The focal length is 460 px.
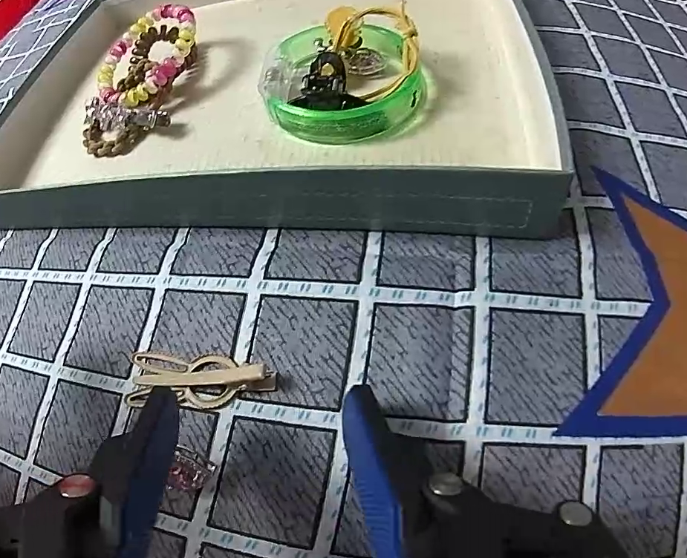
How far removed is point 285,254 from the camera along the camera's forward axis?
16.4cm

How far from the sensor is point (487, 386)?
132mm

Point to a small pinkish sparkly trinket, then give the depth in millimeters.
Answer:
(189,473), 129 millimeters

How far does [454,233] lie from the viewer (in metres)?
0.16

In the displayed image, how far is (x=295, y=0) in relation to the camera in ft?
0.85

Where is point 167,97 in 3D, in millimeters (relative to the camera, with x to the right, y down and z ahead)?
(-89, -96, 213)

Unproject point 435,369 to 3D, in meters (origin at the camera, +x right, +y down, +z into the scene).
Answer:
(0.029, 0.027, 0.137)

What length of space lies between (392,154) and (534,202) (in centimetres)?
6.5

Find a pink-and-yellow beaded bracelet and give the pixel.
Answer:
[152, 53]

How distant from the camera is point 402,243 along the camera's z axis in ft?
0.53

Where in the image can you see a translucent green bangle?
[345, 105]

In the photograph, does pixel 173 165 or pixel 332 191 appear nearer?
pixel 332 191

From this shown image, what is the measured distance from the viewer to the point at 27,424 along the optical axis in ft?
0.47

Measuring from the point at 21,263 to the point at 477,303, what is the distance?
207 millimetres

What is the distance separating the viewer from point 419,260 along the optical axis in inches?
6.11

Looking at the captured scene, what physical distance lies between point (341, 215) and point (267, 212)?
0.03 meters

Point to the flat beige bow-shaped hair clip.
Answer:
(200, 372)

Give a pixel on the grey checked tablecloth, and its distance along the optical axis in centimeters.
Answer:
[419, 328], 14.4 centimeters

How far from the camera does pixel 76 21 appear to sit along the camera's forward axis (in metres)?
0.26

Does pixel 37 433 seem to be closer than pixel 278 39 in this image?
Yes

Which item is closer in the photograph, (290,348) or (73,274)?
(290,348)
